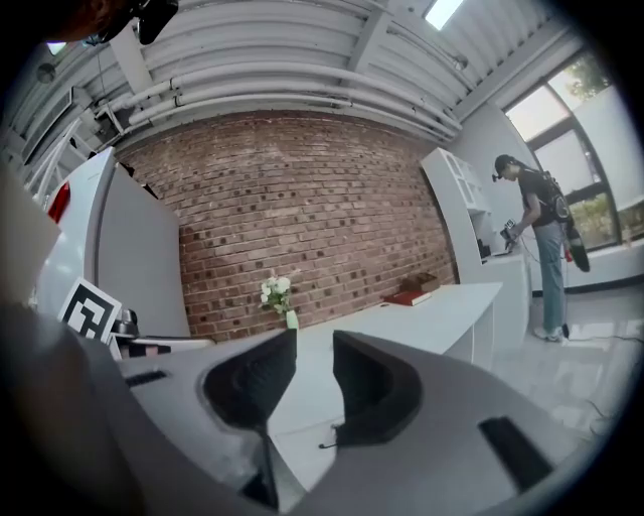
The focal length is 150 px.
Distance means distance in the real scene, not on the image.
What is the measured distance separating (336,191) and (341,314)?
80.6 cm

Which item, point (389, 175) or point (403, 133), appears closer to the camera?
point (389, 175)

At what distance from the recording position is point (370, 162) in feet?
3.700

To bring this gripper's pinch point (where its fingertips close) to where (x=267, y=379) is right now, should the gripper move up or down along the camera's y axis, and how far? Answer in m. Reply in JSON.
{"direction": "down", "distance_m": 0.020}

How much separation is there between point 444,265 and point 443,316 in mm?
978

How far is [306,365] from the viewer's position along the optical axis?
1.449 ft

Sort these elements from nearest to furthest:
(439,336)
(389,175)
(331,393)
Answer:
(331,393)
(439,336)
(389,175)

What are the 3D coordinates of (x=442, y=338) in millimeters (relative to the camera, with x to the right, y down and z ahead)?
(401, 255, 365)

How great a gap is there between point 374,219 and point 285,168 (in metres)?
0.715

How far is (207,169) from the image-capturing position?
79.8 cm

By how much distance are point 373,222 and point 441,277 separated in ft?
2.757

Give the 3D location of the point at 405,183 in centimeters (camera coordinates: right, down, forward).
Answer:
(81.6, -67.2, 119.3)

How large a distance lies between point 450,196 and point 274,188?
59.53 inches

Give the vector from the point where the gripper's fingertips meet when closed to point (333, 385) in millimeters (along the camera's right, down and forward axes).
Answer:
(53, 274, 214)

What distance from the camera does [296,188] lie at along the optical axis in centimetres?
92.6

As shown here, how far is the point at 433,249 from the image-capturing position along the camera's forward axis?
3.791ft

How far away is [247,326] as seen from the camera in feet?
2.435

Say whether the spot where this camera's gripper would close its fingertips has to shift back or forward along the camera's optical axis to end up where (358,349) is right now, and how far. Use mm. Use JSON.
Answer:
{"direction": "back", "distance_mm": 27}

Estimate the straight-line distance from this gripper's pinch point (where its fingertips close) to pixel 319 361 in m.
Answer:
0.456

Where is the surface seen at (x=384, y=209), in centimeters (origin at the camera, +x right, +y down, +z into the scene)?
(53.0, -37.1, 107.6)

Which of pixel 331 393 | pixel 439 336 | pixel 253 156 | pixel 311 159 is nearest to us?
pixel 331 393

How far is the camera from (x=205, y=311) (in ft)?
2.289

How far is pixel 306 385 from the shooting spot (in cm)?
33.7

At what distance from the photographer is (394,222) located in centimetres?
108.3

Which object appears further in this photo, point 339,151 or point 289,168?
point 339,151

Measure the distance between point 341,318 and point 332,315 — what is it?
57mm

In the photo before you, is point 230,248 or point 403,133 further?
point 403,133
